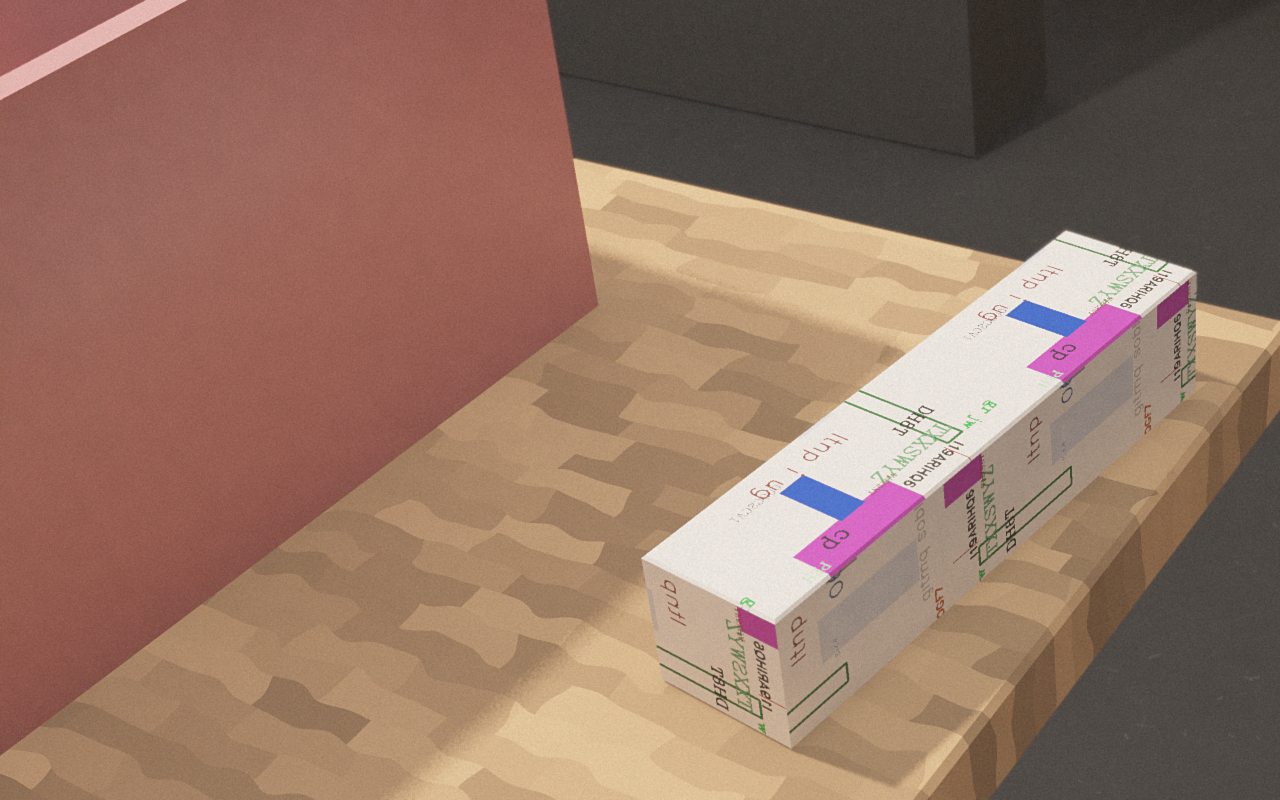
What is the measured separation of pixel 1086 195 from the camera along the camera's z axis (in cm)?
209.6

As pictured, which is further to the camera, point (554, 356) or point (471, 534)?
point (554, 356)

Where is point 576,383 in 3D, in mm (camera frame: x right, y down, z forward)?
(-21, -5, 711)

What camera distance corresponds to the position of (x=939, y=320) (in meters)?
0.712

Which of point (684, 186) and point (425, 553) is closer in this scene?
point (425, 553)

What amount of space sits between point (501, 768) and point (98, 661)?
12.8cm

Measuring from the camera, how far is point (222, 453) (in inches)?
24.88

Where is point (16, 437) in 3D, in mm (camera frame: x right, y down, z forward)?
(-163, 10, 573)

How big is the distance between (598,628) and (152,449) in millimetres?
133

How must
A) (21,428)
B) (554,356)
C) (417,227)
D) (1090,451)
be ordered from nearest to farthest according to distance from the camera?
(21,428), (1090,451), (417,227), (554,356)

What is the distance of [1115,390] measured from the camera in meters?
0.625

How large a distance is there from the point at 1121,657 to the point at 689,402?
3.118 feet

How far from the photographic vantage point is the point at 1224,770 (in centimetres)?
146.4

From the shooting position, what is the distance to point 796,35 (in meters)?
2.228

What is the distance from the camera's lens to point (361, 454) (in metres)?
0.677

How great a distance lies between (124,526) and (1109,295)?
0.941 feet

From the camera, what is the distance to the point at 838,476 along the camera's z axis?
0.580 meters
